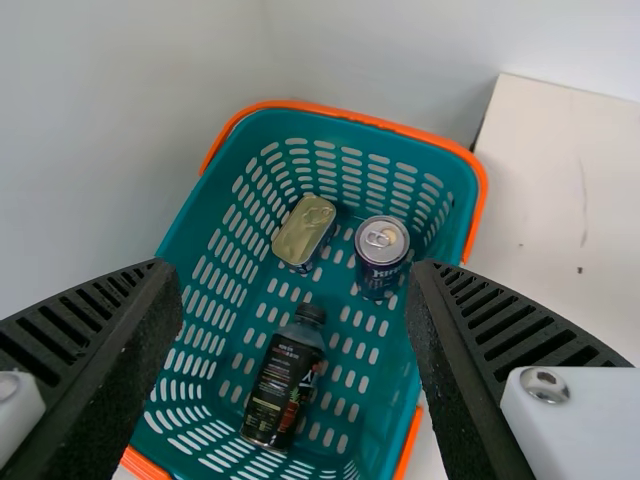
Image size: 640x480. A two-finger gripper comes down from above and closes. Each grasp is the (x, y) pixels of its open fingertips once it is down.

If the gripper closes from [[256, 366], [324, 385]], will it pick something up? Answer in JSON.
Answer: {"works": true}

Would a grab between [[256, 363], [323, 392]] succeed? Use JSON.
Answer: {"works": true}

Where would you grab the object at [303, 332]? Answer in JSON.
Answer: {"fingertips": [[257, 359], [326, 385]]}

